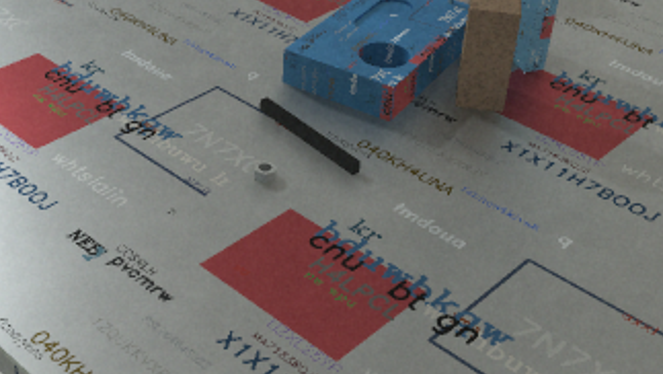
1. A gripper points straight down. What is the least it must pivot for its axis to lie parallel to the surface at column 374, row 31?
~85 deg
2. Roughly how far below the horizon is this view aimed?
~36 deg
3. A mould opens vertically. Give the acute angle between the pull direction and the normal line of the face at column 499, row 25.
~90 deg
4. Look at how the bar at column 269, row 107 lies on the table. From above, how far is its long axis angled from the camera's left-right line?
~49 deg
